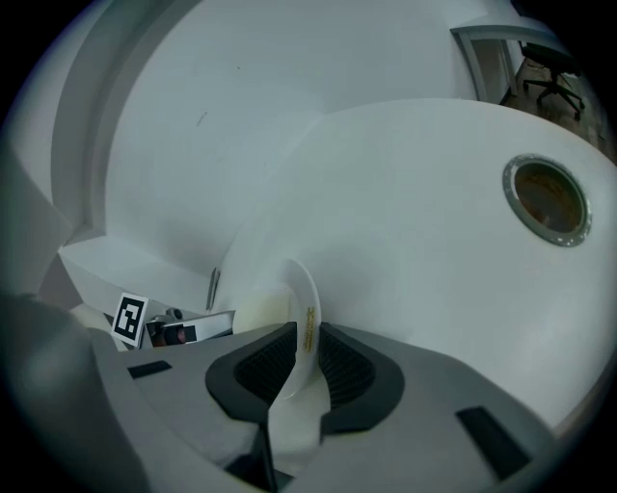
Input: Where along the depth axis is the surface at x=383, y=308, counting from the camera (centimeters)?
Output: 10 cm
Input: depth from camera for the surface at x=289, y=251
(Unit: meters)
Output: 0.21 m
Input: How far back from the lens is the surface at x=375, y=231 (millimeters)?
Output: 124 mm
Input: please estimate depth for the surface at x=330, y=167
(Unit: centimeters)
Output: 22 cm
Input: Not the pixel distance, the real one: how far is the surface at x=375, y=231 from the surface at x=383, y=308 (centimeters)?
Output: 7 cm
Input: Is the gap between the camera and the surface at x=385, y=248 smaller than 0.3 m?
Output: yes
